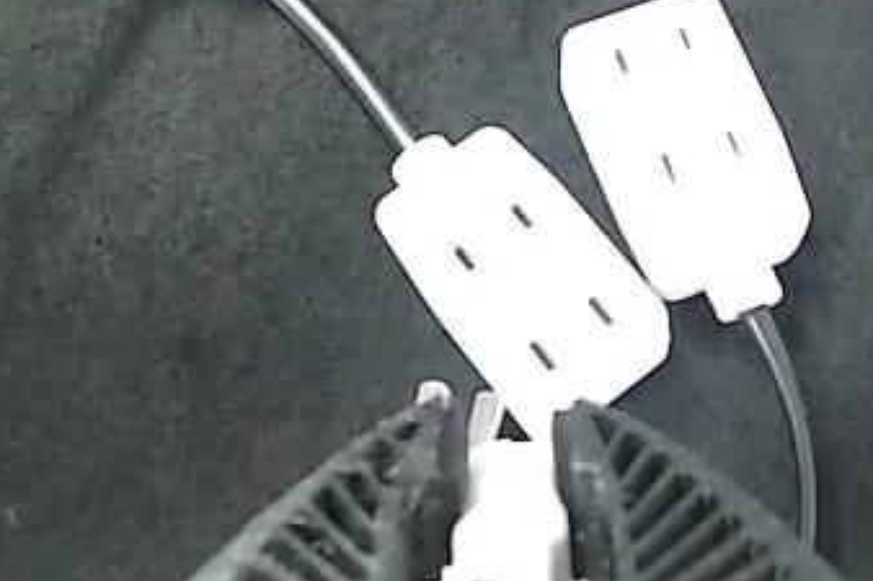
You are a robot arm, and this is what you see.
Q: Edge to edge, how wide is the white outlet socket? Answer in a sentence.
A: Side to side, the width of the white outlet socket is about 3.0 cm.
